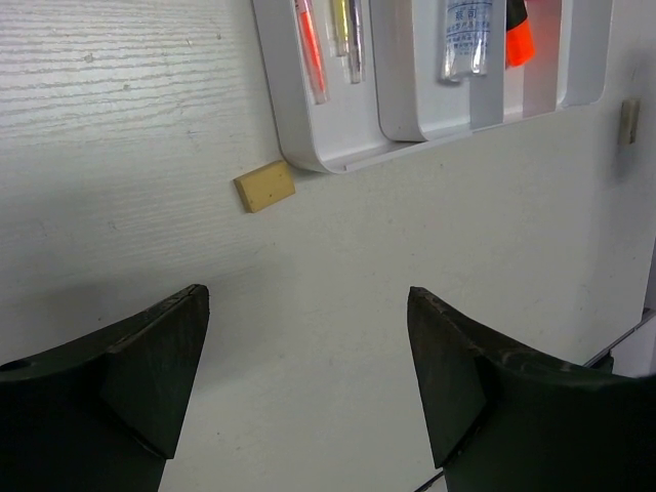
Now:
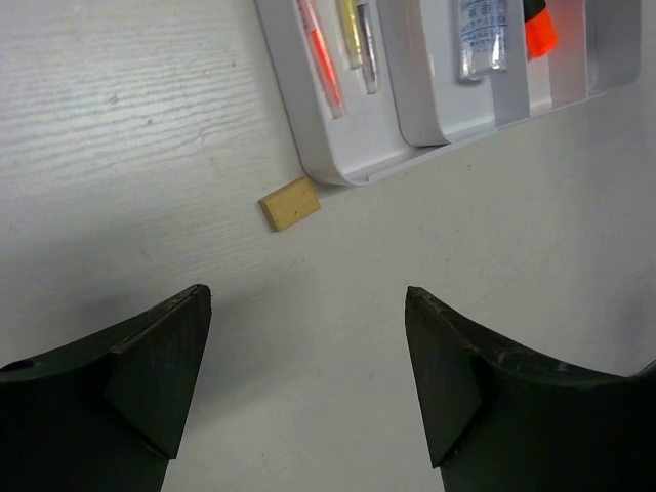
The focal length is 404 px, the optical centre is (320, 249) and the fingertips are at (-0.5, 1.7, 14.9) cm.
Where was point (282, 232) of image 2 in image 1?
[255, 213]
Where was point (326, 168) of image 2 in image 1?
[305, 153]
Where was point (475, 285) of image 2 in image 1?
[436, 280]
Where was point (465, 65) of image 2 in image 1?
[447, 65]
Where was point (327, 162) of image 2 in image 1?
[307, 147]
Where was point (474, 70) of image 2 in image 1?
[454, 71]
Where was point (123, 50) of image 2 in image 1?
[103, 7]
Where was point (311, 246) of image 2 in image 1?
[282, 230]
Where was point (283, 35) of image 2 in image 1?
[273, 13]
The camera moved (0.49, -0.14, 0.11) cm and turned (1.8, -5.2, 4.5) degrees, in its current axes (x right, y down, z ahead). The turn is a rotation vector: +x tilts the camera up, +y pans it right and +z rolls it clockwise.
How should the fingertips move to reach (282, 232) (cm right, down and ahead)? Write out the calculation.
Same point in image 1: (255, 213)
Lens distortion: small
Without the rotation = (255, 213) rotated by (-1.8, 5.2, -4.5) degrees = (290, 230)
Shift in x = 290 - 282 = 8 px, too small to triangulate
Estimated depth ≈ 25.9 cm
Right of the camera = (x - centre x) × depth / focal length = (282 - 320) × 25.9 / 404 = -2.4 cm
Down from the camera = (y - centre y) × depth / focal length = (232 - 249) × 25.9 / 404 = -1.1 cm
From the fingertips = (right, down, depth) - fingertips = (-2.4, -1.1, 25.9) - (-0.5, 1.7, 14.9) = (-1.9, -2.8, 11.0) cm
If I closed now, would that point be between the fingertips? no
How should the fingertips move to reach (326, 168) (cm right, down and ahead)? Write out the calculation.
Same point in image 1: (305, 153)
Lens distortion: small
Without the rotation = (305, 153) rotated by (-1.8, 5.2, -4.5) degrees = (335, 166)
Shift in x = 335 - 326 = 9 px, too small to triangulate
Estimated depth ≈ 23.3 cm
Right of the camera = (x - centre x) × depth / focal length = (326 - 320) × 23.3 / 404 = 0.3 cm
Down from the camera = (y - centre y) × depth / focal length = (168 - 249) × 23.3 / 404 = -4.7 cm
From the fingertips = (right, down, depth) - fingertips = (0.3, -4.7, 23.3) - (-0.5, 1.7, 14.9) = (0.8, -6.4, 8.4) cm
If I closed now, would that point be between the fingertips? no
